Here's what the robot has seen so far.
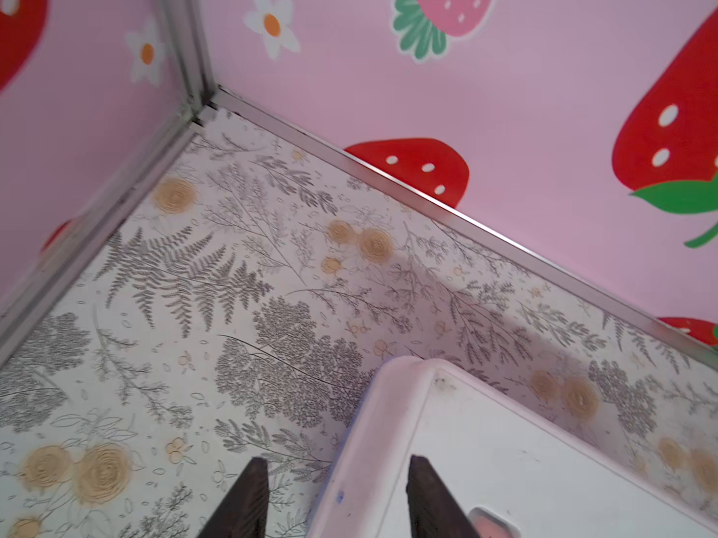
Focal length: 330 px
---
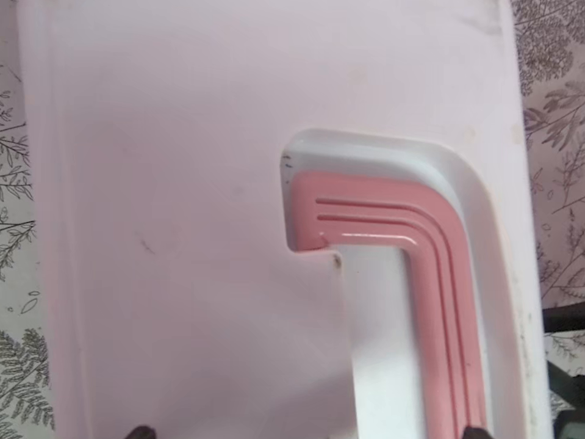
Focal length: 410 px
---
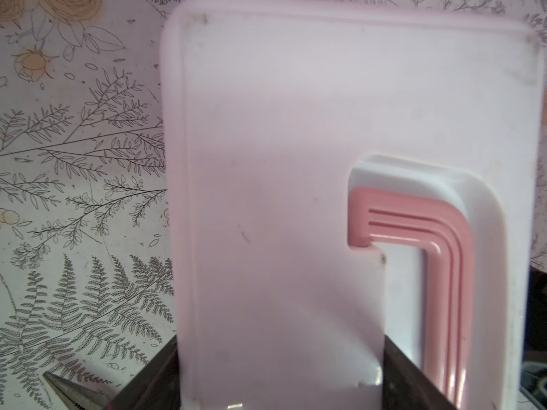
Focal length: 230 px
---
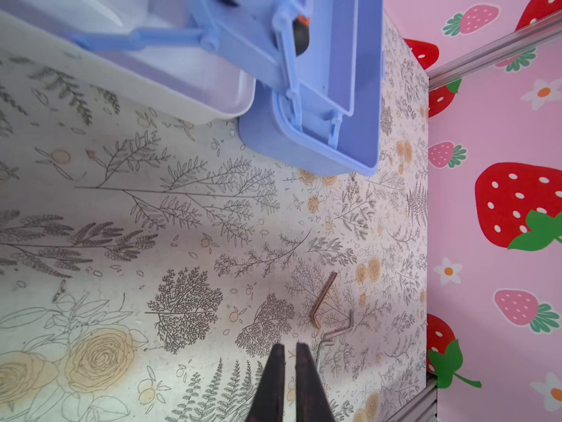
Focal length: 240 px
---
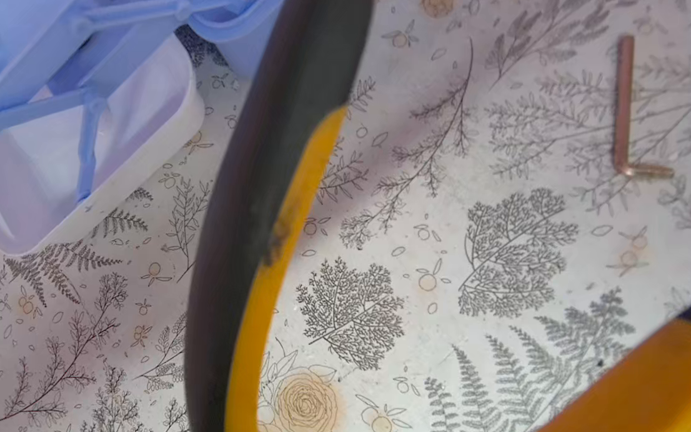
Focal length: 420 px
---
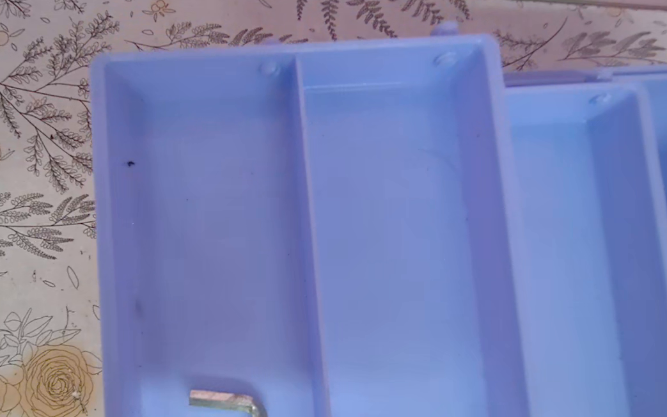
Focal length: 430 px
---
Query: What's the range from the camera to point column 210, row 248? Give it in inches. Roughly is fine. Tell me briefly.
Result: Depth: 5 inches.
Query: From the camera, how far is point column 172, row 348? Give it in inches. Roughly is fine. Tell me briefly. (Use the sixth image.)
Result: Estimated at 5 inches.
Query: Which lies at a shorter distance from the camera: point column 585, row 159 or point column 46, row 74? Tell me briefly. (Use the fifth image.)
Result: Point column 46, row 74 is in front.
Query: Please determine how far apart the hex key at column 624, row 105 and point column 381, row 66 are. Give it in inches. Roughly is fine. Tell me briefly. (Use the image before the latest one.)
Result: Looks like 5 inches.
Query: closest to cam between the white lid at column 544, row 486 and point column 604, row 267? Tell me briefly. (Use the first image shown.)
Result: The white lid at column 544, row 486 is closest.
